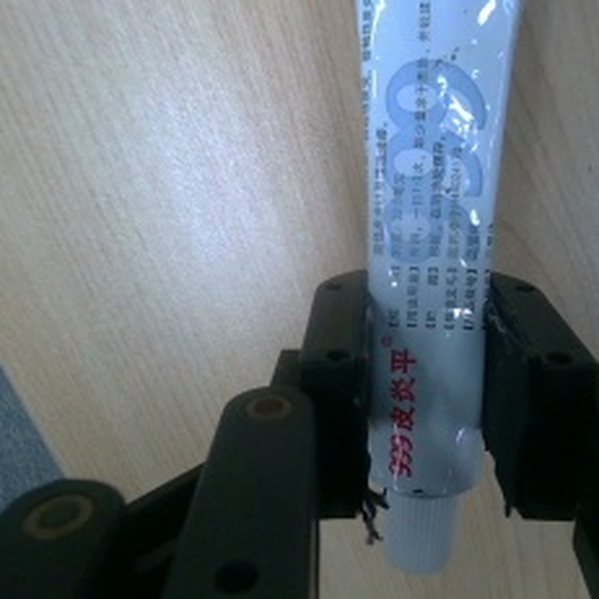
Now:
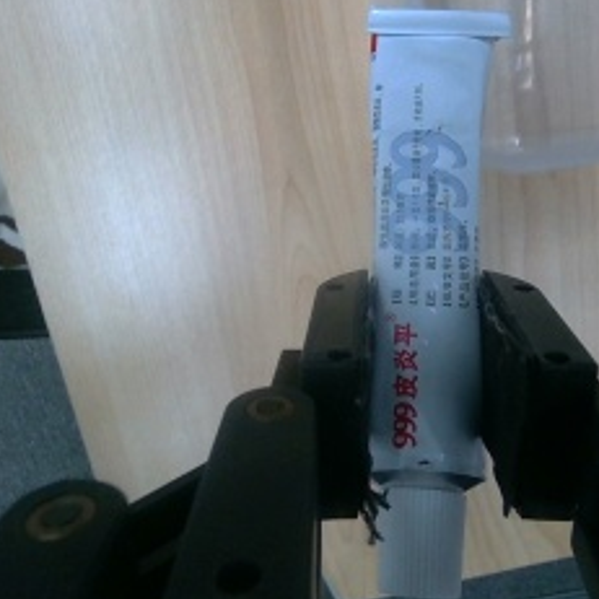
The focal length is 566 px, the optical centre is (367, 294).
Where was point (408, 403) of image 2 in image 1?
moved
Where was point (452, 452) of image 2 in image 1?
moved
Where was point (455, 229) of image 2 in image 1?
moved
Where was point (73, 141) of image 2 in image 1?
out of view
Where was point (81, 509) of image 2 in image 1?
on the gripper
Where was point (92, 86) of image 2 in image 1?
out of view
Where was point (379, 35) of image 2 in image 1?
out of view
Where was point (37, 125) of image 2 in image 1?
out of view
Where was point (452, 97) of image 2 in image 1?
moved
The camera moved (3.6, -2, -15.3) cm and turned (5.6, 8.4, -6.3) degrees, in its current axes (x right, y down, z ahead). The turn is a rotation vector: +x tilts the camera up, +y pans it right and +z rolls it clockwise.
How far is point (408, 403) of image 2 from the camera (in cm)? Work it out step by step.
Match in image 1: it moved, so can't triangulate
Depth by eye ≈ 9.3 cm
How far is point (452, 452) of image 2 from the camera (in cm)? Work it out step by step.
Match in image 1: it moved, so can't triangulate
Depth by eye ≈ 9.2 cm
